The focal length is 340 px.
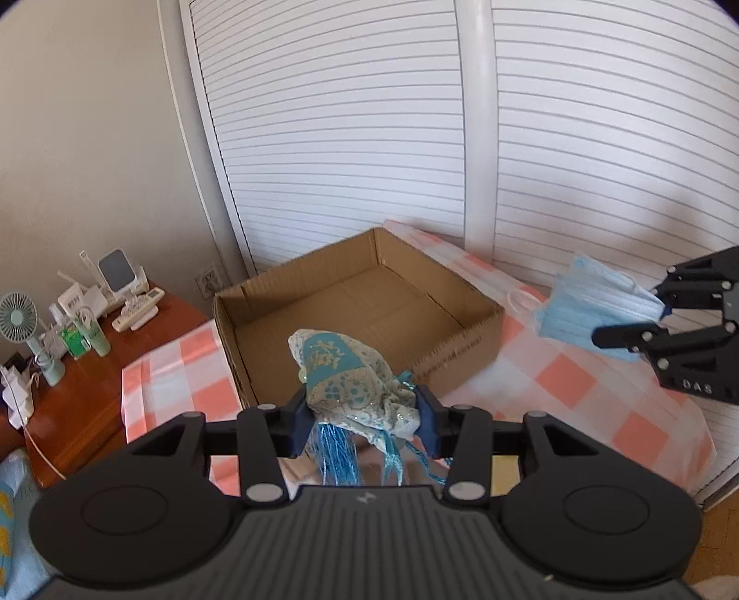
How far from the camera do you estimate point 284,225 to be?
0.88m

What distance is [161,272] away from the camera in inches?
34.87

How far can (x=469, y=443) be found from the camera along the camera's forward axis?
79 mm

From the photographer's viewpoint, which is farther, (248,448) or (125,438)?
(125,438)

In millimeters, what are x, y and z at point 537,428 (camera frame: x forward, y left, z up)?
(83, -47, -33)

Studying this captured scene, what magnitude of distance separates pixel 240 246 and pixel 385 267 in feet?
2.35

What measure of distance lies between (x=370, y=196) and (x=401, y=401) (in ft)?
1.94

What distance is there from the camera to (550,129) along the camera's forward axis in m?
0.37

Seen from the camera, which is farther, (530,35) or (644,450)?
(530,35)

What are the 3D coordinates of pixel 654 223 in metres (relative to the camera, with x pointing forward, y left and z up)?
(0.341, -0.399, 0.121)

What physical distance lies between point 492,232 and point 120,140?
35.58 inches

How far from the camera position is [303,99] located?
0.60 m

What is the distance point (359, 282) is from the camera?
49.7cm

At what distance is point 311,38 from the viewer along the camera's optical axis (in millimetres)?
493

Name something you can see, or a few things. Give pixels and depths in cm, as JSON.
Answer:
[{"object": "wooden nightstand", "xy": [83, 393], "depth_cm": 46.7}]

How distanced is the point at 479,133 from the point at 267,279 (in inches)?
14.26

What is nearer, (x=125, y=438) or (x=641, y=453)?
(x=641, y=453)

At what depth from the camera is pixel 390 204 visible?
64.8 cm
